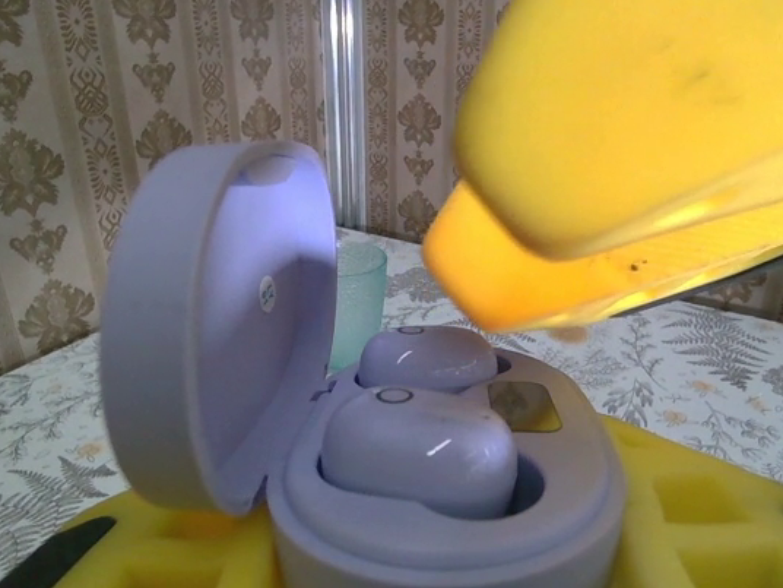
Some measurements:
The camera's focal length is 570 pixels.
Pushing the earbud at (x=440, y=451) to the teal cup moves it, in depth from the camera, farther
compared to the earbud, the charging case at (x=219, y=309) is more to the left in this shot.
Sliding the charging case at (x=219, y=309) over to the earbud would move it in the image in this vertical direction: down.
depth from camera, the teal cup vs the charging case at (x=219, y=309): farther
